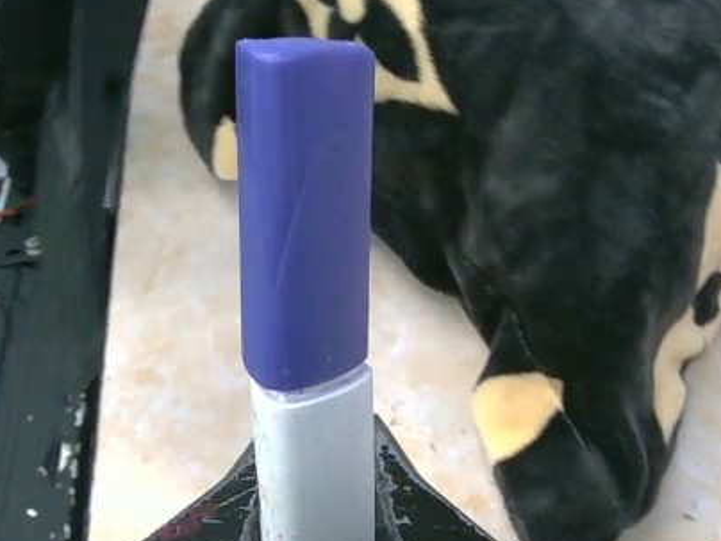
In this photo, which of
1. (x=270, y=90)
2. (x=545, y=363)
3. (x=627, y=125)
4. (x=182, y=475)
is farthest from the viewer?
(x=182, y=475)

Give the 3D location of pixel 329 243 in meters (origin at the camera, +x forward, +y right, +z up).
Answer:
(0.070, -0.003, 0.002)

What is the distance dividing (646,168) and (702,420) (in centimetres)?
15.2

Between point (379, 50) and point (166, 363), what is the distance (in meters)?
0.23

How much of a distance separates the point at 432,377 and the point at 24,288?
0.955 feet

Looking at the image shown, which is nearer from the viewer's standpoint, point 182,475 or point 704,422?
point 704,422

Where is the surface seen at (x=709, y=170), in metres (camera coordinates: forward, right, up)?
(0.329, 0.146, 0.042)

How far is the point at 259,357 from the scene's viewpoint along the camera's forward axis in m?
0.07

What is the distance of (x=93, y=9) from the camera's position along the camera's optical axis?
0.21 m

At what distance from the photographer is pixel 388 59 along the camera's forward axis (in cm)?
39.0

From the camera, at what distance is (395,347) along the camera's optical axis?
45.4 centimetres

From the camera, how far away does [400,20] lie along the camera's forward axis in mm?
380

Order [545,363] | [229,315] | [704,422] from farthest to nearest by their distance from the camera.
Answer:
[229,315] → [704,422] → [545,363]

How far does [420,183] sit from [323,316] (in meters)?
0.34

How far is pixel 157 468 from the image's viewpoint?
16.74 inches

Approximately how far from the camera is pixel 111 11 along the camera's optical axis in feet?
0.71

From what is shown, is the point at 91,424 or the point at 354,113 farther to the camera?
the point at 91,424

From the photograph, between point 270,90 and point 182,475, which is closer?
point 270,90

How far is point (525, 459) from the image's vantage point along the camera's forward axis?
35.9cm

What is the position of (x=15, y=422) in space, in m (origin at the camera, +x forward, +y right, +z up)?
(0.457, -0.209, -0.092)

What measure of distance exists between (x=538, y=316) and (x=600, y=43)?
0.387 feet

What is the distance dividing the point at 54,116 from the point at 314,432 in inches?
6.85

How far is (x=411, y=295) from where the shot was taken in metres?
0.48
